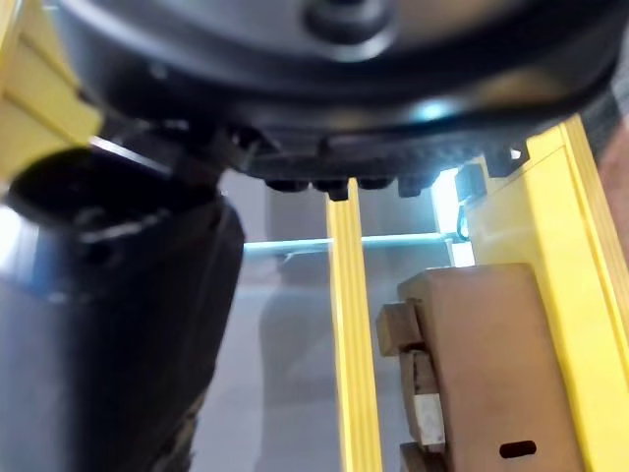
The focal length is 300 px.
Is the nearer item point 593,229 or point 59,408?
point 59,408

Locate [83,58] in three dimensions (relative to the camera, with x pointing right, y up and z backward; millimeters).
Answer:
(-36, 28, -44)

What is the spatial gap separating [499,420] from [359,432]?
394 millimetres

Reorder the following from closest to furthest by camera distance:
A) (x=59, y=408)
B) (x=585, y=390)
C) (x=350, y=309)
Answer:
(x=59, y=408)
(x=350, y=309)
(x=585, y=390)

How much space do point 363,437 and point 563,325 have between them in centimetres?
52.4

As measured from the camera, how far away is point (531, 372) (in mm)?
670

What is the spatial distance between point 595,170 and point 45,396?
809 millimetres

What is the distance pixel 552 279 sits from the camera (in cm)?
67.6

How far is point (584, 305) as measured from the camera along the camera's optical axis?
59.9 cm

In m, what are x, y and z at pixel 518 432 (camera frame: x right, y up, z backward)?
(0.430, -0.417, -0.638)

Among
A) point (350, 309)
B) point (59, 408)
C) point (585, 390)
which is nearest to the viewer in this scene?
point (59, 408)

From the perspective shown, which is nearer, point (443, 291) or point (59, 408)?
point (59, 408)

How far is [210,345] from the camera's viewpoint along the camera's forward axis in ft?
0.21

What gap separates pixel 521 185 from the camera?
77.0cm

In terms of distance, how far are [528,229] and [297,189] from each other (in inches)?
32.99

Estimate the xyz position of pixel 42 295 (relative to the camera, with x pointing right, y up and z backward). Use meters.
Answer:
(-0.033, -0.006, -0.034)

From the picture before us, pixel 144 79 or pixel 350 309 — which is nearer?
pixel 144 79

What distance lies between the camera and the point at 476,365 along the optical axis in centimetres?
66.8

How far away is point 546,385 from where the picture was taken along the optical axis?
664 mm

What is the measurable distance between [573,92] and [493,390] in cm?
78.7

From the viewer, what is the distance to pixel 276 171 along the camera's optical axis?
0.07m

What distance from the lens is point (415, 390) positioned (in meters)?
0.66
